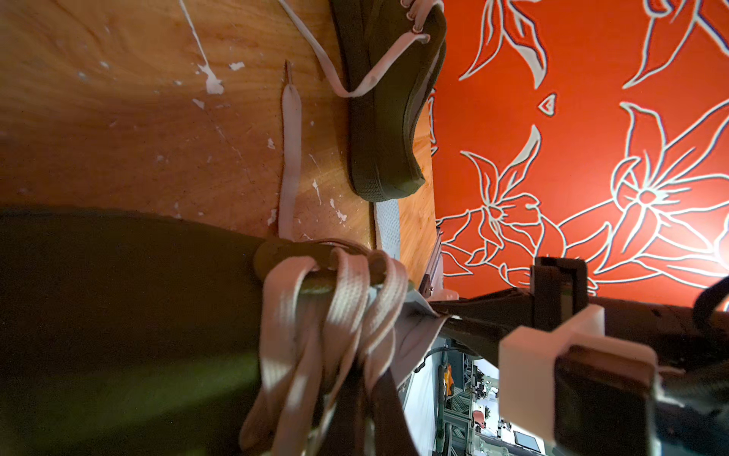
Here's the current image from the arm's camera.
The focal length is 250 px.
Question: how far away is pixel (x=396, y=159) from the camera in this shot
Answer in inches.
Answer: 9 in

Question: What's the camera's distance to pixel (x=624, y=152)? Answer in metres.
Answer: 0.55 m

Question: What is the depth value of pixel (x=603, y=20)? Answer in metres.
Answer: 0.49 m

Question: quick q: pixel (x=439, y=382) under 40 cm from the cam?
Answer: No

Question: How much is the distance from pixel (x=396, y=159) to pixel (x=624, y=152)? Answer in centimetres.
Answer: 62 cm

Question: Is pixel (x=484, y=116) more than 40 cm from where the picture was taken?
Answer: Yes

